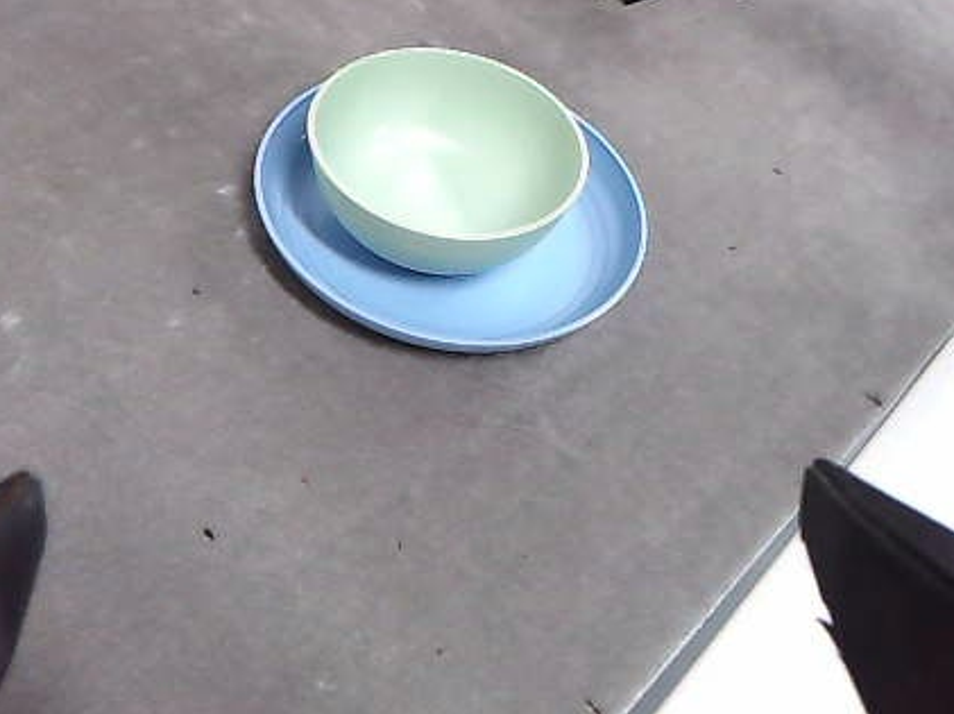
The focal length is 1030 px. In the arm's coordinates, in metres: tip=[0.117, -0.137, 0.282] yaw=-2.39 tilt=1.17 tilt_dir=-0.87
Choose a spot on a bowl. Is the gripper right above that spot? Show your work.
Bowl: pixel (445, 150)
Where the gripper would land: below the picture
Error right in the picture ~ 0.038 m
Error up in the picture ~ 0.372 m
Picture right, in the arm's axes = (cos(yaw), sin(yaw)) = (cos(-2.39), sin(-2.39)) = (-0.731, -0.683)
Picture up, in the arm's axes = (-sin(yaw), cos(yaw)) = (0.683, -0.731)
Move = error right * picture right + error up * picture up = 0.038 * (-0.731, -0.683) + 0.372 * (0.683, -0.731) = (0.226, -0.298) m
Goal = tip + move = (0.117, -0.137) + (0.226, -0.298) = (0.343, -0.435) m
Distance to move = sqrt(0.226**2 + (-0.298)**2) = 0.374 m
Lined up (within 0.02 m)? 0.374 >= 0.02, so no
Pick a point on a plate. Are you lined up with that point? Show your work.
Plate: pixel (572, 282)
Where the gripper would land: below the picture
Error right in the picture ~ 0.102 m
Error up in the picture ~ 0.288 m
Picture right, in the arm's axes = (cos(yaw), sin(yaw)) = (cos(-2.39), sin(-2.39)) = (-0.731, -0.683)
Picture up, in the arm's axes = (-sin(yaw), cos(yaw)) = (0.683, -0.731)
Move = error right * picture right + error up * picture up = 0.102 * (-0.731, -0.683) + 0.288 * (0.683, -0.731) = (0.122, -0.280) m
Goal = tip + move = (0.117, -0.137) + (0.122, -0.280) = (0.239, -0.417) m
Distance to move = sqrt(0.122**2 + (-0.280)**2) = 0.305 m
Lined up (within 0.02 m)? 0.305 >= 0.02, so no
